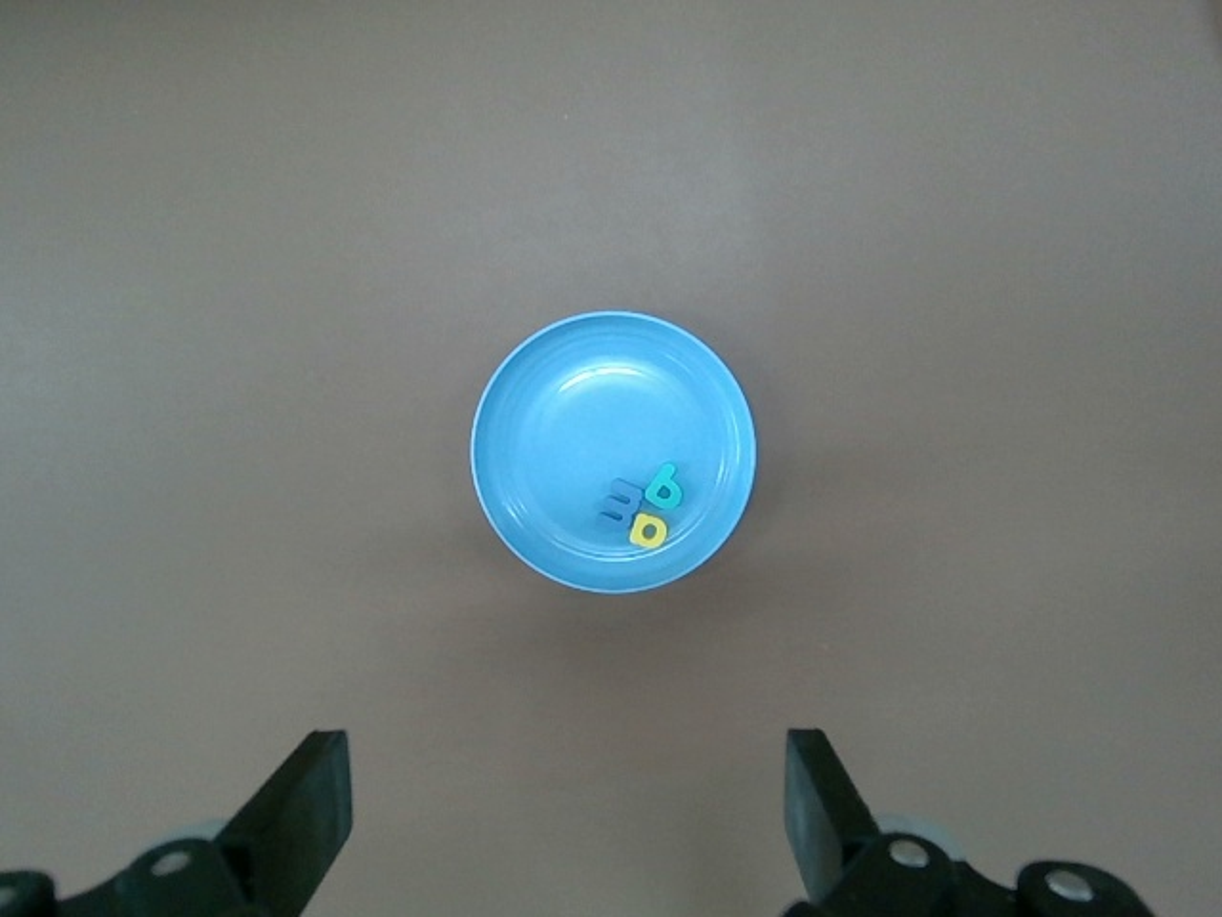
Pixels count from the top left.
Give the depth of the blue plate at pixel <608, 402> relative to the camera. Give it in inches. 21
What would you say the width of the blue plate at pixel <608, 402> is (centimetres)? 20
